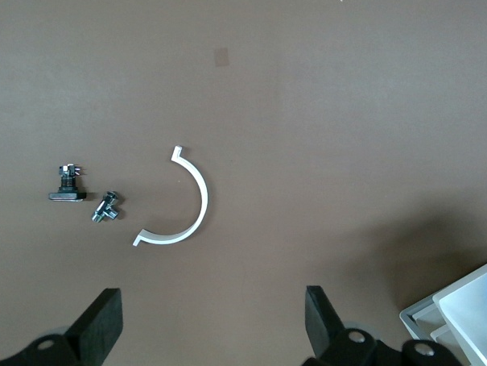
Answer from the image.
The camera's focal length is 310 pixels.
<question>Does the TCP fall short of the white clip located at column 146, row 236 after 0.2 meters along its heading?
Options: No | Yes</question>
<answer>Yes</answer>
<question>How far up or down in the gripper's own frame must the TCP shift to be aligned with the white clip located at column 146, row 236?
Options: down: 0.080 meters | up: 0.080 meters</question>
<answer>down: 0.080 meters</answer>
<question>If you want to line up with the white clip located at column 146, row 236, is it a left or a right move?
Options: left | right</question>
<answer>left</answer>
